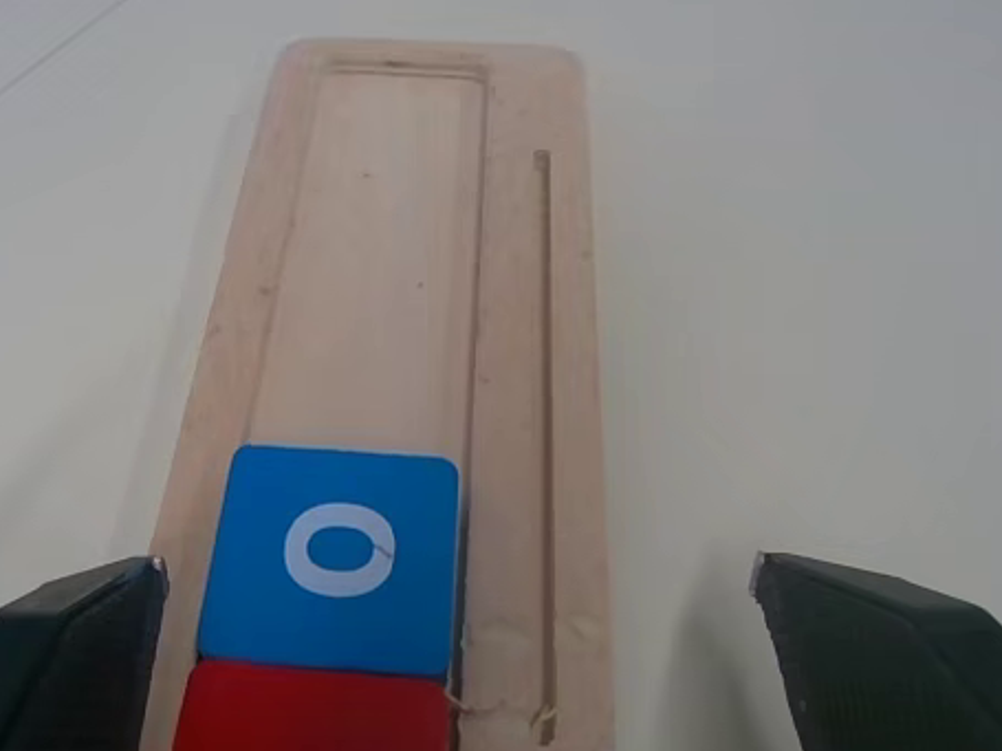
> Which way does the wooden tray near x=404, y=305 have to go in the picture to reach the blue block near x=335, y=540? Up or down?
Down
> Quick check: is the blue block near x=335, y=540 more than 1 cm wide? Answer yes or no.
Yes
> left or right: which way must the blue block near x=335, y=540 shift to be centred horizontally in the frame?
Right
